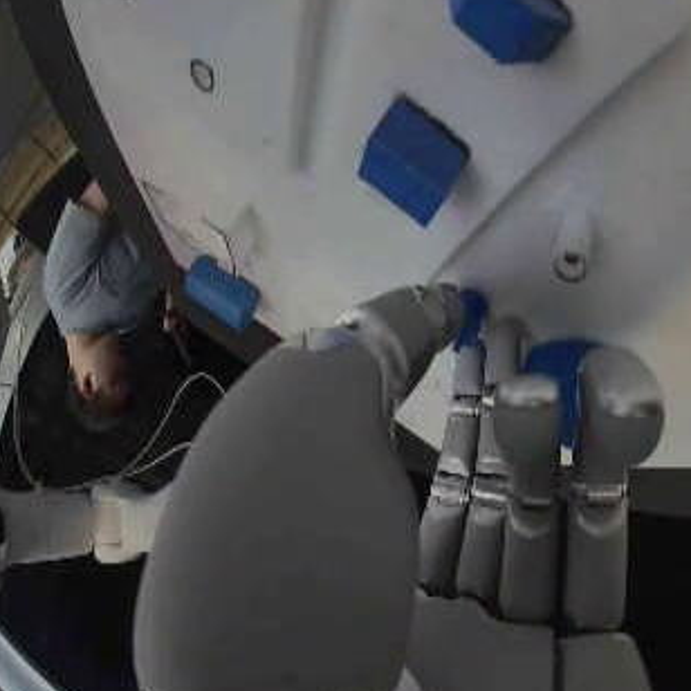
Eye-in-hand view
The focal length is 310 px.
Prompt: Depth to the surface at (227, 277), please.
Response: Approximately 9.8 inches.

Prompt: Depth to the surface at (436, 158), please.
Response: Approximately 2.7 inches.

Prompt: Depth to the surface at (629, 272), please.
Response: Approximately 2.7 inches.

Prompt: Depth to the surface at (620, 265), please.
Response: Approximately 2.8 inches.

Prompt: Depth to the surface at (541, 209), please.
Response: Approximately 3.1 inches.

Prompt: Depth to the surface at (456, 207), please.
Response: Approximately 3.6 inches.

